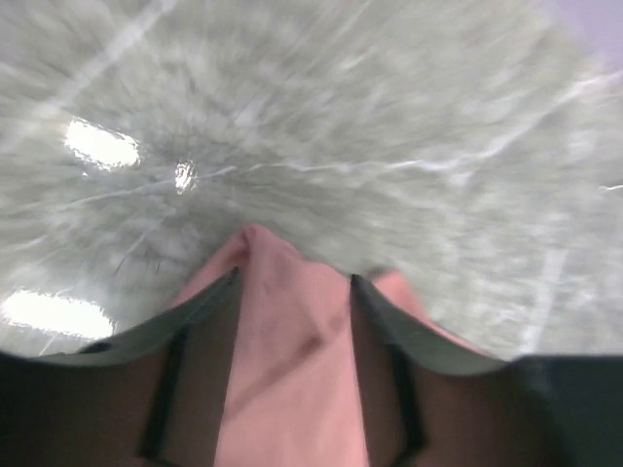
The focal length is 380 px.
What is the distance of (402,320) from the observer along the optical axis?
3.80 inches

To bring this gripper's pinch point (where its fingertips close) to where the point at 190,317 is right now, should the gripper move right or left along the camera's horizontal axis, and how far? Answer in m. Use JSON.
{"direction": "left", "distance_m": 0.024}

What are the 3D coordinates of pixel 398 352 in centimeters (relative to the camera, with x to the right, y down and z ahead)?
(1.8, 2.3, 7.6)

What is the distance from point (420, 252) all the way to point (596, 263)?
22.3 centimetres

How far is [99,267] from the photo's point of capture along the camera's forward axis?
0.672ft

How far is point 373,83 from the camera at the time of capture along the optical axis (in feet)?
0.83

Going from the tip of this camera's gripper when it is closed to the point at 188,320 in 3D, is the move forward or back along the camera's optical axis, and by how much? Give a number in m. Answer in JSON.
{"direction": "back", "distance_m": 0.056}

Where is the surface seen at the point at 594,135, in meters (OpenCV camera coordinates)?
(0.262, -0.092, 0.347)

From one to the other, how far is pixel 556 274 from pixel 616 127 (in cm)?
15.1

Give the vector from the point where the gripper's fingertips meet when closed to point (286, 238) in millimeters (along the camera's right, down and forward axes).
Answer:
(-9, -16, 95)

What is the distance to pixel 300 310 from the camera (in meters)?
0.25

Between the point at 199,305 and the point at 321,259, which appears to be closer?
the point at 199,305

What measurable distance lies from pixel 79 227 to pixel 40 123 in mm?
54

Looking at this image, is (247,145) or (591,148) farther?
(591,148)

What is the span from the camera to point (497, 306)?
33.1cm

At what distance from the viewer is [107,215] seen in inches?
7.98

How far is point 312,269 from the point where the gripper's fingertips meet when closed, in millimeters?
106

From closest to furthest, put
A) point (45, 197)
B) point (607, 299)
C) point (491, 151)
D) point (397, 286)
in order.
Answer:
point (45, 197) → point (397, 286) → point (491, 151) → point (607, 299)

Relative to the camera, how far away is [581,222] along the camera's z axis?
1.177 feet

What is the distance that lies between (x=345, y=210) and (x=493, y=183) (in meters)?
0.14

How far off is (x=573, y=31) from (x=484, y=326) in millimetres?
259

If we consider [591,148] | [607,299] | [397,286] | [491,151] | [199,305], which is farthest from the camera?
[607,299]

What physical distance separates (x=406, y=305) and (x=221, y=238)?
146 millimetres

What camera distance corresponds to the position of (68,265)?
0.653ft

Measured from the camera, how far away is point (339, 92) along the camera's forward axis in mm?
244

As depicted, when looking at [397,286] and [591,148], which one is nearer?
[397,286]

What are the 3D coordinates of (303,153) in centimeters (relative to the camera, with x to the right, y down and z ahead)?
(-0.4, -5.2, 24.0)
